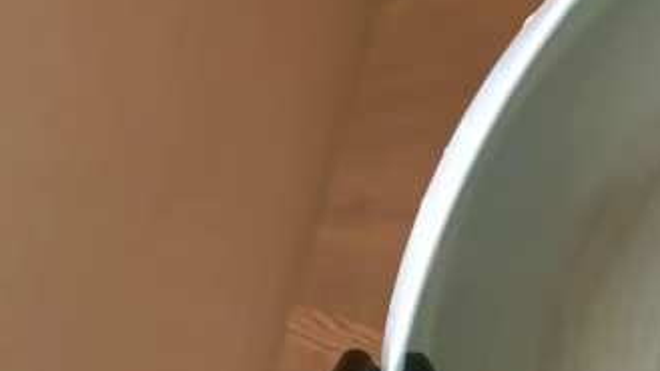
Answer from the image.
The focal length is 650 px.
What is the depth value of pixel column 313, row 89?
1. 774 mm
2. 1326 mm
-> 1
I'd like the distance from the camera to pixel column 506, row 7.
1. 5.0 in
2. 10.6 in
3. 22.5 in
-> 3
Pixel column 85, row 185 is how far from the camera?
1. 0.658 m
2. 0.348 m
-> 1
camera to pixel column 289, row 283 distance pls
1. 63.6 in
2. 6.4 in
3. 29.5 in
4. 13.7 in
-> 3
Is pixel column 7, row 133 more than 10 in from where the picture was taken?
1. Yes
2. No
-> 1
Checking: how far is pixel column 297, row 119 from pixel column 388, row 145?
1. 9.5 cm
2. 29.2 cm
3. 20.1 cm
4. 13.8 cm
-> 4
